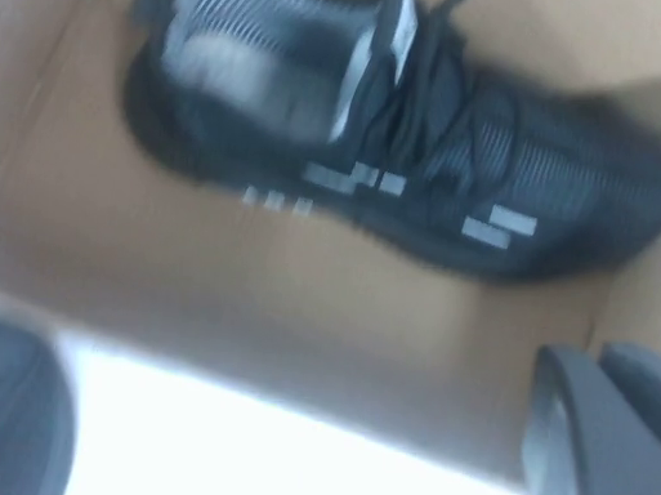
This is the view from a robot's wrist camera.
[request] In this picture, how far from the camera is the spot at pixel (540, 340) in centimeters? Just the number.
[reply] 36.9
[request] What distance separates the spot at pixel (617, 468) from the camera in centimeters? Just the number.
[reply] 8.4
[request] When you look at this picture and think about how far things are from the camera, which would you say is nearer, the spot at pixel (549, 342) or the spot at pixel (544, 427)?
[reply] spot at pixel (544, 427)
